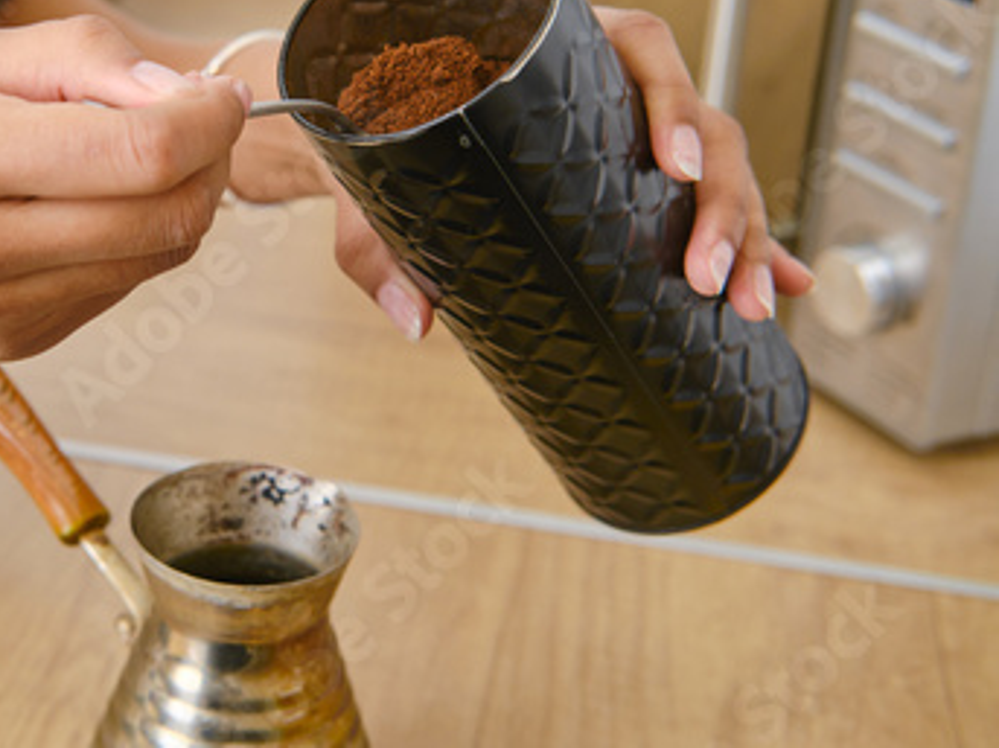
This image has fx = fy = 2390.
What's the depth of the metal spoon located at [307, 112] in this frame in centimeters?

65.5 centimeters

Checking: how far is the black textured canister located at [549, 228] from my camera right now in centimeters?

64.6 centimeters

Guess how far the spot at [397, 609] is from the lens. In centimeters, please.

91.1 centimeters

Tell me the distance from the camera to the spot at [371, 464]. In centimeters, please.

102.1 centimeters

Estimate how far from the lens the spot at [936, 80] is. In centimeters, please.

99.3 centimeters

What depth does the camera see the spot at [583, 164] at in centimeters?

64.6 centimeters

